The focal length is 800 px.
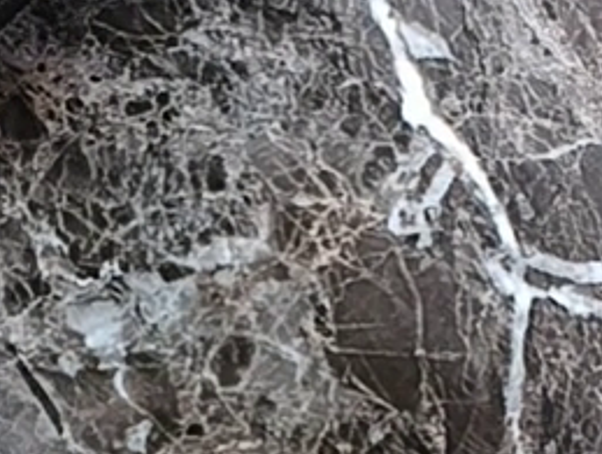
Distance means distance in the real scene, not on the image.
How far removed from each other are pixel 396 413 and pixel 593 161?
76mm

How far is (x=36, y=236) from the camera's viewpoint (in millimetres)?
161

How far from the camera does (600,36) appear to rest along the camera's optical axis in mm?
189

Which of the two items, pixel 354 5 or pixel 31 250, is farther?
pixel 354 5

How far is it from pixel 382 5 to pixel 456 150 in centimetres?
3.8

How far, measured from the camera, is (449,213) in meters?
0.173

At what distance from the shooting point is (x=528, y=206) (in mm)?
176

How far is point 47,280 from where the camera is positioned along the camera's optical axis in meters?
0.160

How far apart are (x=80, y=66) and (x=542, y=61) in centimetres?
10.7

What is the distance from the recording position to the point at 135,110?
0.557ft

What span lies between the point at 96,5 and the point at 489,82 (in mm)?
91

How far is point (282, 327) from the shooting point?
0.163m

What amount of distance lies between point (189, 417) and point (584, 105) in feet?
0.384

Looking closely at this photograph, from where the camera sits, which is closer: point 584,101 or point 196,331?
point 196,331

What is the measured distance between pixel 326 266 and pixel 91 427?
59mm

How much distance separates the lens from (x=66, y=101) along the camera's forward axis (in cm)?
16.8

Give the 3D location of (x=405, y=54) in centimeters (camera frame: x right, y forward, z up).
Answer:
(2.4, 18.0, 4.0)

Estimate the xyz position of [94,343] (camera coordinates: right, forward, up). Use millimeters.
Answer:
(-42, 158, -23)

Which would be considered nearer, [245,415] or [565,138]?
[245,415]

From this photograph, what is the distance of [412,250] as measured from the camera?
0.170 m

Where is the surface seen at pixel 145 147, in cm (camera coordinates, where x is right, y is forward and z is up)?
(-3.3, 16.8, 1.7)
